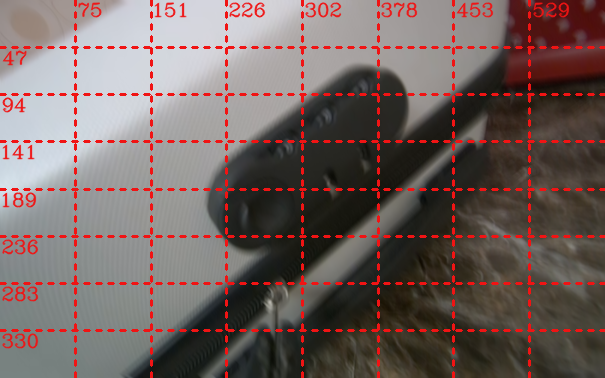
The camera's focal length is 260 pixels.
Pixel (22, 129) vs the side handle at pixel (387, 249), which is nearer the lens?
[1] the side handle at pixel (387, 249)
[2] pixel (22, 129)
2
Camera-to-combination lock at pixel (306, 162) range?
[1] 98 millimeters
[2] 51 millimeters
1
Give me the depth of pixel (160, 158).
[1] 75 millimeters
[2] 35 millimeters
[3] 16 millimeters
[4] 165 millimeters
1
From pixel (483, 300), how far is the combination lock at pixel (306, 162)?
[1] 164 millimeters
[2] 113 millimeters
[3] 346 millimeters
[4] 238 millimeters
1
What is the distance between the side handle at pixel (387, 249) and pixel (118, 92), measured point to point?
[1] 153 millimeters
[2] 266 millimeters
1
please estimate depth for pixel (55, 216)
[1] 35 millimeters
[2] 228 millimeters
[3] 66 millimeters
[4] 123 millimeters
3
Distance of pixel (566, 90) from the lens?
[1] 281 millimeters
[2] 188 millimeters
1
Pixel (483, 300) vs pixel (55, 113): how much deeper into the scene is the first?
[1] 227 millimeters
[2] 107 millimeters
2
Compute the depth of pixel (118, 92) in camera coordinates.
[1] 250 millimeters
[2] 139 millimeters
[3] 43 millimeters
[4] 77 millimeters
4
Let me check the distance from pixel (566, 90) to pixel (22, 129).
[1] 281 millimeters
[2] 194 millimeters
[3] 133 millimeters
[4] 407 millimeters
4
